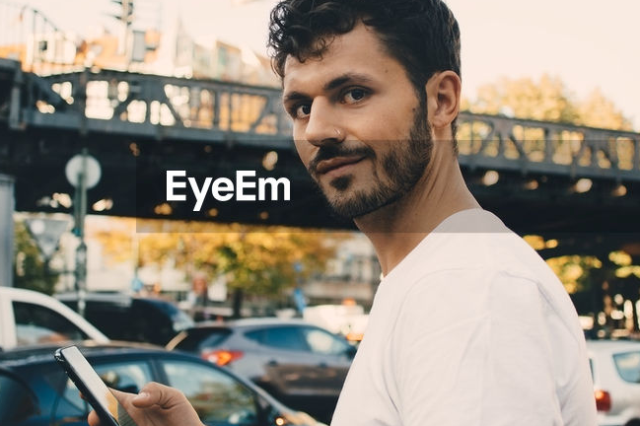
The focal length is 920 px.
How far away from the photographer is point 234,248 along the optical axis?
38.5 m

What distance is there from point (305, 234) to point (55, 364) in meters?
33.2

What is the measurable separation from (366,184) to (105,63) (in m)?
77.0

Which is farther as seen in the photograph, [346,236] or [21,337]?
[346,236]

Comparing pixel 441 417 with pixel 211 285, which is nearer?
pixel 441 417

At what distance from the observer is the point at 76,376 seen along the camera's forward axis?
1820mm

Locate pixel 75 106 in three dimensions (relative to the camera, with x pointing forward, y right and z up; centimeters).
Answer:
(2063, -546, 237)

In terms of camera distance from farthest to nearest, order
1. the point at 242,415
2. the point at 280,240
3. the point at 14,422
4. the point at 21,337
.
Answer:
the point at 280,240 → the point at 21,337 → the point at 242,415 → the point at 14,422

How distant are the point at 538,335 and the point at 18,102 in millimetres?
19397

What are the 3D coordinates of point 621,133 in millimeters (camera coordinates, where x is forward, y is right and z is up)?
(30238, 9904, 2611)

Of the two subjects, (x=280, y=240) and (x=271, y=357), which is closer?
(x=271, y=357)

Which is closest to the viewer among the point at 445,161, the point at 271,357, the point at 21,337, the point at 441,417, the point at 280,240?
the point at 441,417

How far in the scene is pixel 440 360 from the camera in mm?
1123

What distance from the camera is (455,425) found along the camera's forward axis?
109cm

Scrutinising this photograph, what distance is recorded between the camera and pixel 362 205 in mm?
1491

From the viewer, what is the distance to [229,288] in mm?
40984

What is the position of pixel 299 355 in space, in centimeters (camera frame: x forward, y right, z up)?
(1398, -31, -214)

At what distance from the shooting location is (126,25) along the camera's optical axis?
1774 inches

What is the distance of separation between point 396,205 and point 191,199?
71.2 ft

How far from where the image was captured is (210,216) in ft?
98.0

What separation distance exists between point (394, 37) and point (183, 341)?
12617 millimetres

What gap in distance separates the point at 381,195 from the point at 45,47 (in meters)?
20.1

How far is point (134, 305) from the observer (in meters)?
20.2
